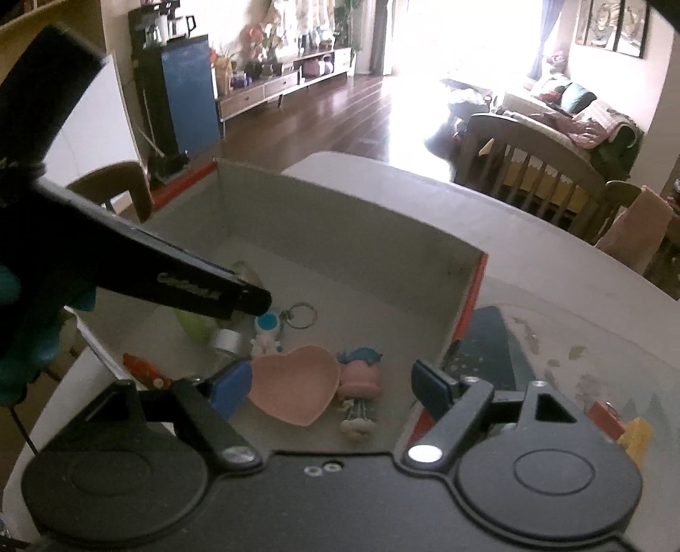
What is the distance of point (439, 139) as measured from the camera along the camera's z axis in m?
2.40

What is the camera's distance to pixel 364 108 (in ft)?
9.23

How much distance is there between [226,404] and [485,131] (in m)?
0.95

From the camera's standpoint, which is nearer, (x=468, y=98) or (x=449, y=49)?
(x=468, y=98)

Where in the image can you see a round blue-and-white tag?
(269, 322)

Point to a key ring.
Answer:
[302,316]

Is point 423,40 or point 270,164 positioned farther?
point 423,40

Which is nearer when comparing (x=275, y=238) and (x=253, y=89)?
(x=275, y=238)

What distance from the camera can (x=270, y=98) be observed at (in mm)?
2472

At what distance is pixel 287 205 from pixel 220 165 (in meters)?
0.09

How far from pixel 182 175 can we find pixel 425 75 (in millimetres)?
3849

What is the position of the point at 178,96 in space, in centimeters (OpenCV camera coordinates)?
(-100.2, -125.7, 158.8)

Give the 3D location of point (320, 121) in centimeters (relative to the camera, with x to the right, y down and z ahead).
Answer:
(-11.9, -150.1, 253.2)

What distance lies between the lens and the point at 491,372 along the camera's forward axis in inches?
10.88

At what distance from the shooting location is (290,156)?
2.08 m

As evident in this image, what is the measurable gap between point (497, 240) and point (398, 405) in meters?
0.28

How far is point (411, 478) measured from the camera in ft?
0.17

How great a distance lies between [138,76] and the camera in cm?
144.0

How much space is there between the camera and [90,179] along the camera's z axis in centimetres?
46.2
